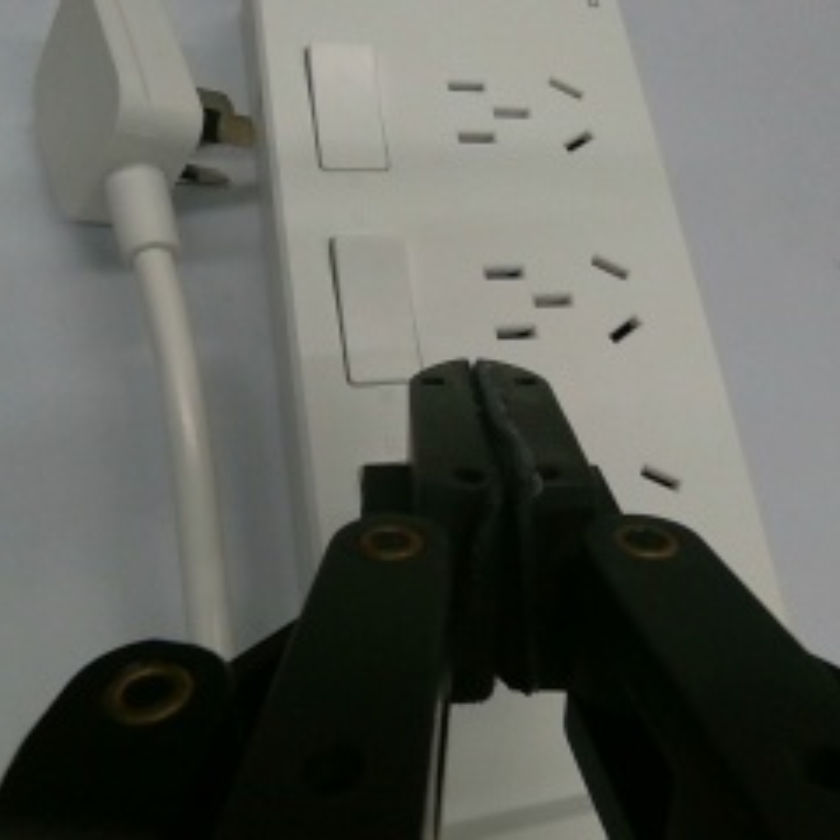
From the image, the width of the white switch at pixel (341, 61) is estimated at 0.5 inches.
Measured from the camera, the power strip is 5.9 inches away.
From the viewpoint of this photo, the white switch at pixel (341, 61) is 6.1 inches away.
